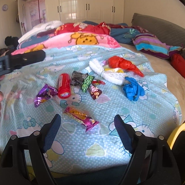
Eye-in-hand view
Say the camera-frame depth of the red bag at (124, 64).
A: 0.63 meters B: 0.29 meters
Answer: B
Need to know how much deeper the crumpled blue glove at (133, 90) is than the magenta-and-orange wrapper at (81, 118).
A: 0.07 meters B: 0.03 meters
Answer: A
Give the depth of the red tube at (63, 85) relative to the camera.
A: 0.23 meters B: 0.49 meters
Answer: A
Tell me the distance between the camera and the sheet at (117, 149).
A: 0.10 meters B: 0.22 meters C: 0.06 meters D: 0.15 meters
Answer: D
